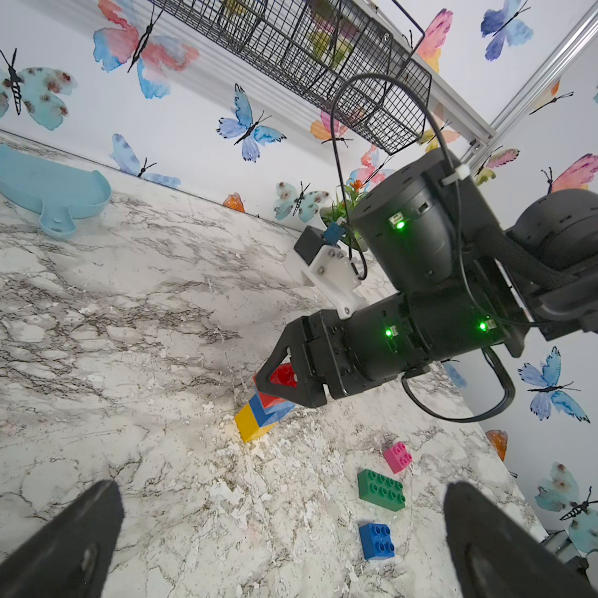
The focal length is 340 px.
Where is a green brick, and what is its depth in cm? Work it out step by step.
Pixel: (382, 491)
Endpoints: (358, 481), (405, 500)
Size in pixels = √((405 - 358)² + (500 - 481)²) = 51 px
True size ≈ 7.0 cm
Depth = focal length · true size / size in pixels = 340 · 7.0 / 51 = 46.7 cm
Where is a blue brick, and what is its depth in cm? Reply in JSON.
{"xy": [376, 534], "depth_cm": 39.4}
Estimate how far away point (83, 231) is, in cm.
47.5
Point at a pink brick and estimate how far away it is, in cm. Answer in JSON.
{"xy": [396, 455], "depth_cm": 49.7}
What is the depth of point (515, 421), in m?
0.718
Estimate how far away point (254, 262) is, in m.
0.649
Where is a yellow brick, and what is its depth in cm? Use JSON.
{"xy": [250, 430], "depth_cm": 38.2}
